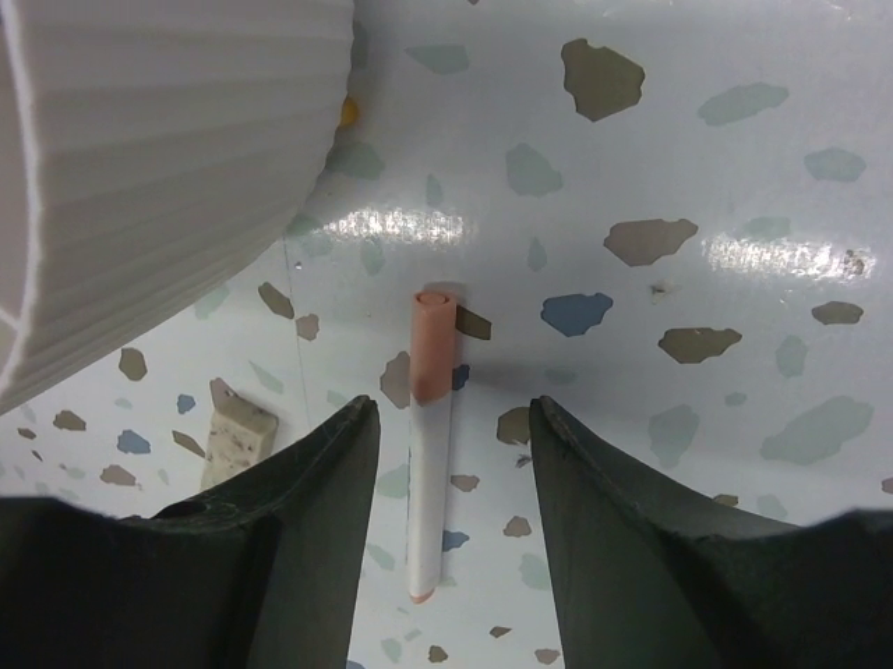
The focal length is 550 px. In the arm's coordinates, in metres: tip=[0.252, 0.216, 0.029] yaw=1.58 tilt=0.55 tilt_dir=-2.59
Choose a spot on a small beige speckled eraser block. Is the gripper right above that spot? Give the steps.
Small beige speckled eraser block: at (243, 428)
Spot straight below the gripper: (470, 379)
Error right in the image ≈ -0.076 m
Error up in the image ≈ -0.025 m
Image right, in the arm's axes = (cos(yaw), sin(yaw)) = (cos(1.58), sin(1.58)) = (-0.009, 1.000)
Image up, in the arm's axes = (-sin(yaw), cos(yaw)) = (-1.000, -0.009)
Move = error right · image right + error up · image up = -0.076 · (-0.009, 1.000) + (-0.025) · (-1.000, -0.009) = (0.026, -0.076) m
New position = tip + move = (0.252, 0.216) + (0.026, -0.076) = (0.278, 0.140) m
Length of the move = √(0.026² + (-0.076)²) = 0.080 m
Lined up (within 0.02 m)? 0.080 ≥ 0.02, so no
